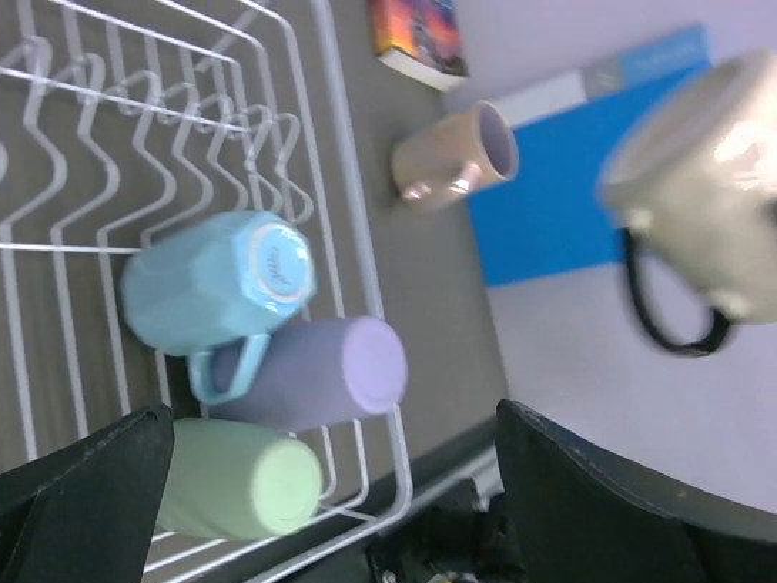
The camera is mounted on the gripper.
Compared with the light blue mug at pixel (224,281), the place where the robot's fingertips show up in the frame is lower.
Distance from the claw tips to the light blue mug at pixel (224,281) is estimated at 17.4 centimetres.
